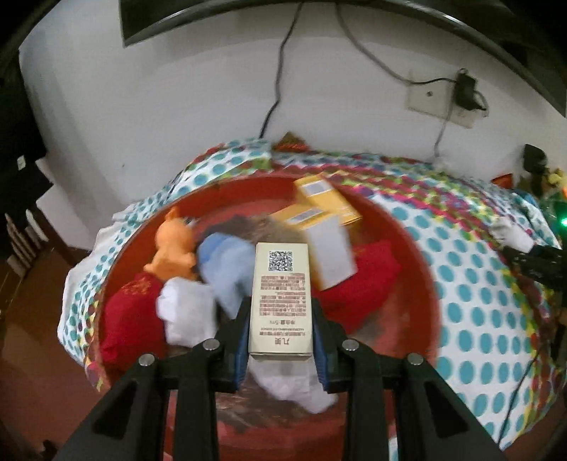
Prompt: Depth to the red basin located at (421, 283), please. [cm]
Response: 16.4

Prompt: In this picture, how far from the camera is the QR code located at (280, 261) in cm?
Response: 11.2

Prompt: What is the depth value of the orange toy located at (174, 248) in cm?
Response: 19.0

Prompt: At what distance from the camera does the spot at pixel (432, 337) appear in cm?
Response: 12.3

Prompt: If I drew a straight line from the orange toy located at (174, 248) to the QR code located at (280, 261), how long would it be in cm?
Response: 12.8

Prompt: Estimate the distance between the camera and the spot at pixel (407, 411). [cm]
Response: 4.4

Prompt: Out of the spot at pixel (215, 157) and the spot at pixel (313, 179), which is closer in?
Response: spot at pixel (313, 179)

